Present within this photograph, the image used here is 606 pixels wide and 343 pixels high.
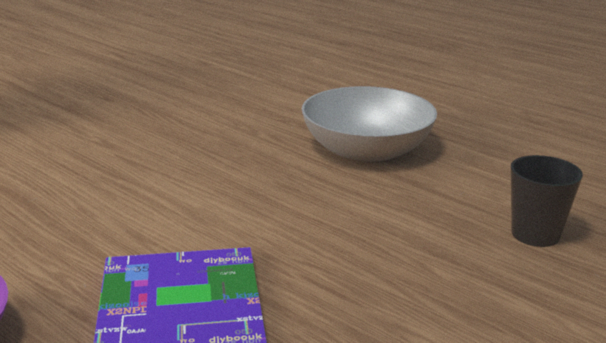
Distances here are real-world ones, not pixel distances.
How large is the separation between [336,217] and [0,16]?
3.541 feet

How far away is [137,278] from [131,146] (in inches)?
13.33

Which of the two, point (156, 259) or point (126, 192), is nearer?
point (156, 259)

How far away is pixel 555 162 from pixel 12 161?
2.177 feet

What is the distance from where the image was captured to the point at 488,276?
0.77 m

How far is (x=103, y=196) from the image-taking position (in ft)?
2.99

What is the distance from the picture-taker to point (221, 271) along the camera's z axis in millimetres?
750

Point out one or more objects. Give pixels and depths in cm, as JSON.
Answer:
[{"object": "cup", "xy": [542, 201], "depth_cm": 78.8}, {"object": "bowl", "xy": [369, 120], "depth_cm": 108.8}]

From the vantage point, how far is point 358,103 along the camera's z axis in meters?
1.09

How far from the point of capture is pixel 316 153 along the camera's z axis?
1.03 metres

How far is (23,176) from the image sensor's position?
956 mm

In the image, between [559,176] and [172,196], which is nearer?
[559,176]

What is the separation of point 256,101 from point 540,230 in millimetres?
528

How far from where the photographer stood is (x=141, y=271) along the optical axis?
75.0 cm

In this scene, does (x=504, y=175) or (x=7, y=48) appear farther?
(x=7, y=48)

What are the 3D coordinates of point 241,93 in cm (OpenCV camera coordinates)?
(-9.8, -12.4, 122.6)

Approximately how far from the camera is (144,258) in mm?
770

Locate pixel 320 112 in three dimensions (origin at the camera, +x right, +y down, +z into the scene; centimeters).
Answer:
(2.4, -8.1, 106.5)
